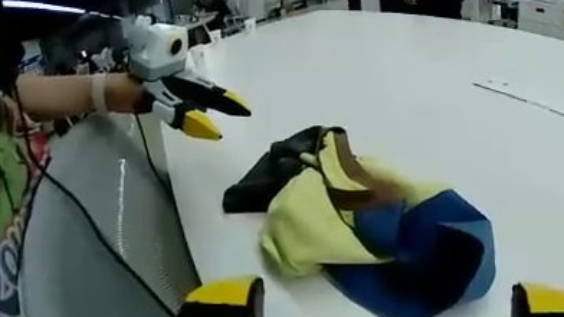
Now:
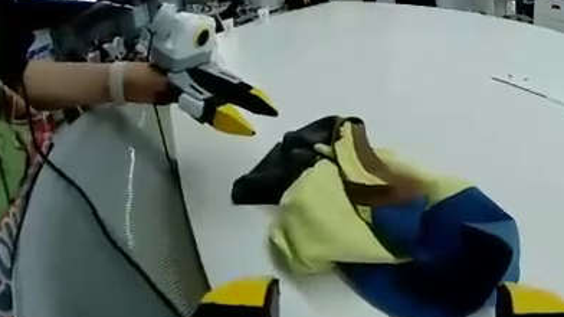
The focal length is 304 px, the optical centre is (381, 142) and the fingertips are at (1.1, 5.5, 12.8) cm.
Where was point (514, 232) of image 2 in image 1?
[488, 231]
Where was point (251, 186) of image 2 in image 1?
[241, 195]
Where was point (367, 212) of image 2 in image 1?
[350, 216]
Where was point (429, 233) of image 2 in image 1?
[408, 234]
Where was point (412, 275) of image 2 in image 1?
[393, 275]
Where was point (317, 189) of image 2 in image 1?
[302, 196]
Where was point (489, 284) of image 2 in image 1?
[464, 281]
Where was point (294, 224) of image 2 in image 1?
[281, 229]
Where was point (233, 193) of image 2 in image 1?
[224, 202]
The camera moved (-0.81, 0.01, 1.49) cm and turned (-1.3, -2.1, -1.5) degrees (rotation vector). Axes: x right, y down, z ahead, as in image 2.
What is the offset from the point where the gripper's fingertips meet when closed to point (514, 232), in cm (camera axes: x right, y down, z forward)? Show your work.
Match in image 1: (488, 231)
Lens distortion: too large to triangulate
Depth by eye ≈ 20.6 cm
Right of the camera ≈ 10.0 cm
Down from the camera ≈ 6.7 cm
From the fingertips = (right, down, depth) - fingertips = (10.0, 6.7, 20.6) - (1.1, 5.5, 12.8) = (8.9, 1.2, 7.8) cm
Would closing now pinch that exact spot? no
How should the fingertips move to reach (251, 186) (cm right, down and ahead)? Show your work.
Match in image 1: (241, 195)
Lens distortion: too large to triangulate
Depth by eye ≈ 32.5 cm
Right of the camera ≈ -15.0 cm
Down from the camera ≈ 5.0 cm
From the fingertips = (right, down, depth) - fingertips = (-15.0, 5.0, 32.5) - (1.1, 5.5, 12.8) = (-16.1, -0.5, 19.7) cm
Would closing now pinch that exact spot? no
